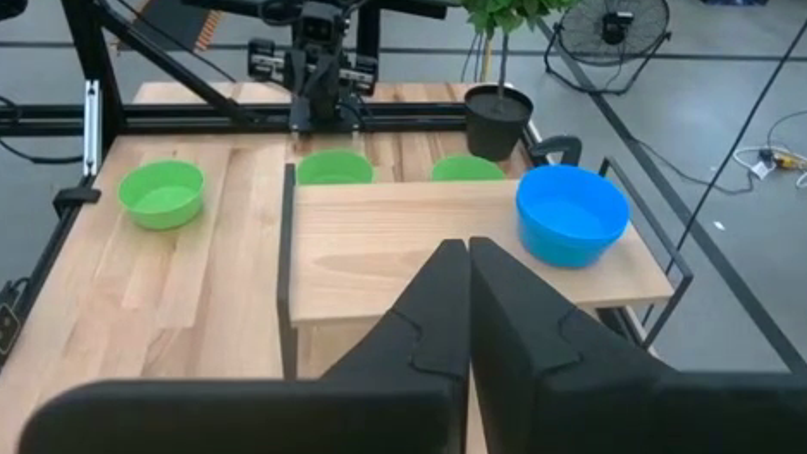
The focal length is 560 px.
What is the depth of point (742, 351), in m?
1.696
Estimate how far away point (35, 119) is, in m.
0.950
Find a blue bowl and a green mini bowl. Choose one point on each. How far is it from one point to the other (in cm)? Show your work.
Blue bowl: at (570, 203), depth ≈ 64.6 cm
Green mini bowl: at (460, 165), depth ≈ 90.8 cm
Difference in the image plane ≈ 11.6 cm
Depth difference = 90.8 − 64.6 = 26.2 cm
Straight-line distance = √(difference in the image plane² + depth difference²) = √(11.6² + 26.2²) = 28.7 cm
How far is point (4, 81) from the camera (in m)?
2.558
